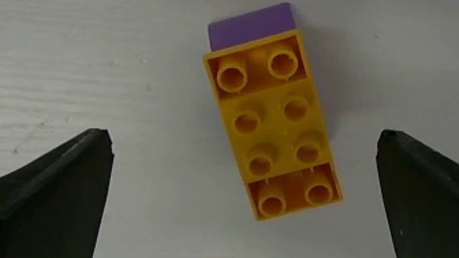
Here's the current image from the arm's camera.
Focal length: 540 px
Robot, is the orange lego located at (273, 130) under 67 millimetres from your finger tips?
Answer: yes
